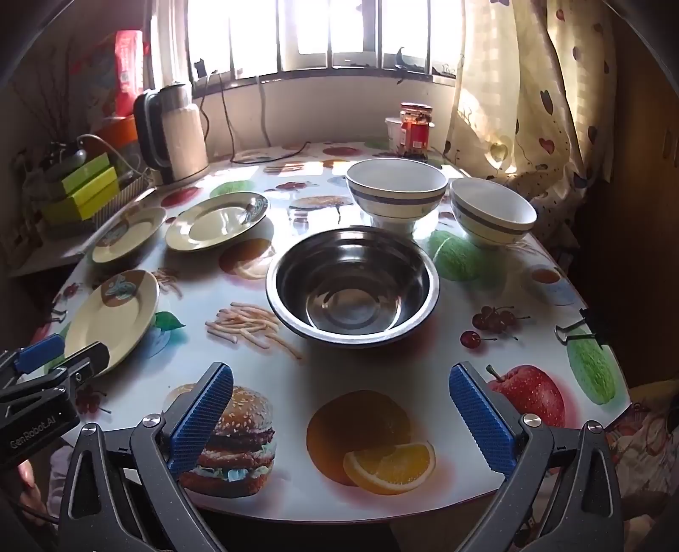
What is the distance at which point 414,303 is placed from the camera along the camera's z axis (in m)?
0.20

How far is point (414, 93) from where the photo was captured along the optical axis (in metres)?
0.56

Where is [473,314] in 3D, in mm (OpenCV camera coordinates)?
(119, 23, 208)

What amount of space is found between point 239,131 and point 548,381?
0.86 meters

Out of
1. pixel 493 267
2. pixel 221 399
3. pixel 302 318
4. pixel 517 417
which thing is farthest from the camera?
pixel 493 267

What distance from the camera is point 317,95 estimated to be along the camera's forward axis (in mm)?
577

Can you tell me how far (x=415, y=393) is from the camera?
0.527 ft

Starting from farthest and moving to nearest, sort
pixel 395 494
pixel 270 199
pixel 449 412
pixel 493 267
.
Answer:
pixel 270 199 > pixel 493 267 > pixel 449 412 > pixel 395 494

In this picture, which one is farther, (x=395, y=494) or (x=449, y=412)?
(x=449, y=412)

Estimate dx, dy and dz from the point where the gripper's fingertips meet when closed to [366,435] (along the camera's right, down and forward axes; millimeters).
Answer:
(16, 54, 13)

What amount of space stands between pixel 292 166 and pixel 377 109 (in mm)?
344

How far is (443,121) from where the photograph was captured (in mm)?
613

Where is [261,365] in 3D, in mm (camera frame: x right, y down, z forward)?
(-56, 56, 179)

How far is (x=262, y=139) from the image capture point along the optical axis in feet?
2.16

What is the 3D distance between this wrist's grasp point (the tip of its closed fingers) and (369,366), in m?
0.06

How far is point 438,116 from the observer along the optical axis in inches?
23.78

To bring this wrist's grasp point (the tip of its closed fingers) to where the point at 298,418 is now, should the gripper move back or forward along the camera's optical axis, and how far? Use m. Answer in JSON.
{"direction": "forward", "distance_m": 0.022}

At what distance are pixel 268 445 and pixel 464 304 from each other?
0.20 metres

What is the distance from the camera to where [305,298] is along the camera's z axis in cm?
21.8

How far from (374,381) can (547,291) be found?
0.732 feet

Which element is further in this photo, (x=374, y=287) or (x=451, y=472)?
(x=374, y=287)

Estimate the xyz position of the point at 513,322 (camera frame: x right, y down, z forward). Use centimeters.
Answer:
(15.9, 3.1, 19.8)

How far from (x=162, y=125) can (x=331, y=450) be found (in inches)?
23.45

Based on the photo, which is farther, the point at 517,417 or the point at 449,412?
the point at 449,412

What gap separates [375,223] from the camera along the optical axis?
277 mm

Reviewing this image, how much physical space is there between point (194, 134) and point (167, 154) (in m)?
0.07

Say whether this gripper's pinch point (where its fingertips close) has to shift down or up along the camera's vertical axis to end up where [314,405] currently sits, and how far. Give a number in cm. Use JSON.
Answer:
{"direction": "down", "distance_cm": 4.0}
